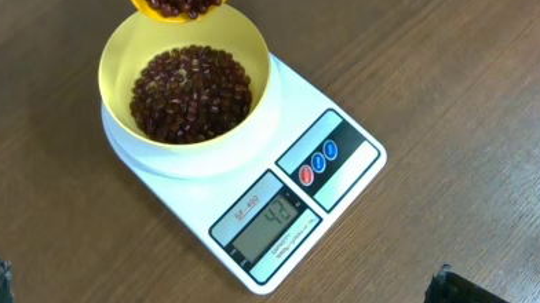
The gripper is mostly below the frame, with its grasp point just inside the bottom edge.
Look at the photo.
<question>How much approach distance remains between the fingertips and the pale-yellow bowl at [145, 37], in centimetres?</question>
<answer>about 27.1 centimetres</answer>
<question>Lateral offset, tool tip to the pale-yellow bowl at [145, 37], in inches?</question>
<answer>left: 2.4 inches</answer>
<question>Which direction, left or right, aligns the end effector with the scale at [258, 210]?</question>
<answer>right</answer>
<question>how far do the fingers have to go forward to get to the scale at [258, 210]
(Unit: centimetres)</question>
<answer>about 20.3 centimetres</answer>
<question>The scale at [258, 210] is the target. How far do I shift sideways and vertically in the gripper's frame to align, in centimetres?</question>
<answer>right: 2.6 centimetres, down: 12.4 centimetres</answer>
